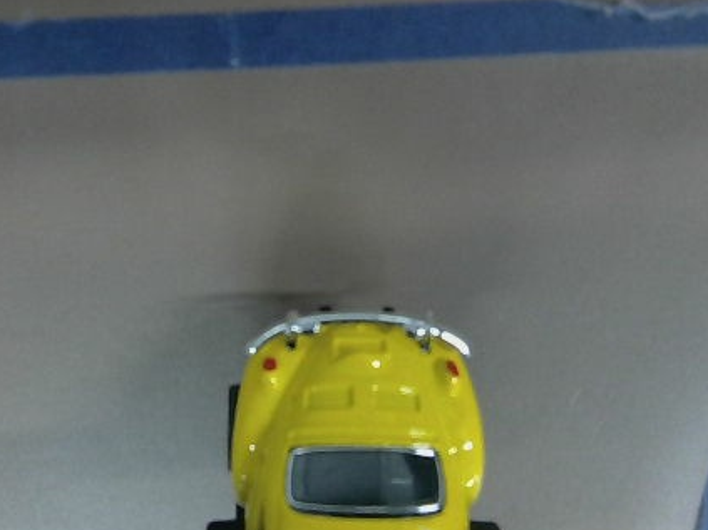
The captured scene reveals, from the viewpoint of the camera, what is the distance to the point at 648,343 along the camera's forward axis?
0.602 ft

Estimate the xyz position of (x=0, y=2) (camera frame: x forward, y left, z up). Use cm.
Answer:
(13.1, 6.1, 4.5)

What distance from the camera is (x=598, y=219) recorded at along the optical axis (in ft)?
0.546

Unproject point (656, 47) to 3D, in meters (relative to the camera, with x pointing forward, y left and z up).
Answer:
(0.151, -0.056, 0.040)

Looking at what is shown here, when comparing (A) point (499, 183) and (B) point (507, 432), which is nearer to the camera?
(A) point (499, 183)

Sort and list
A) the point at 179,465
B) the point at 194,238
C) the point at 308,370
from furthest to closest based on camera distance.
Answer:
the point at 179,465
the point at 194,238
the point at 308,370

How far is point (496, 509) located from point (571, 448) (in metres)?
0.026

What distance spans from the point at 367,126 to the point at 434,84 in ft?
0.048

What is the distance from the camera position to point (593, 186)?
0.162 metres

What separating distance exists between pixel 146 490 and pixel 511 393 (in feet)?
0.300

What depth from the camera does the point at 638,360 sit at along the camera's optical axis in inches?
7.30

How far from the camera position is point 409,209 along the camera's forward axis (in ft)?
0.524

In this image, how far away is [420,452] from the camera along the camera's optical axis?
0.127 meters

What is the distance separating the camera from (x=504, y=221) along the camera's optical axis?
16.4 centimetres

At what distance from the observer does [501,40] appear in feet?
0.480

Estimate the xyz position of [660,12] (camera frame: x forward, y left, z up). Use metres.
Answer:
(0.148, -0.055, 0.046)

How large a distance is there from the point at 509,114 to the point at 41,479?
5.33 inches

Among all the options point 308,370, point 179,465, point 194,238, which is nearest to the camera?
point 308,370

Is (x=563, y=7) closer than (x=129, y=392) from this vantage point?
Yes

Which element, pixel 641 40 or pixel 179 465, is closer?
pixel 641 40

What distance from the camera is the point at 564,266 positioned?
6.72 inches

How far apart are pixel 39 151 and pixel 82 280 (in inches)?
1.12
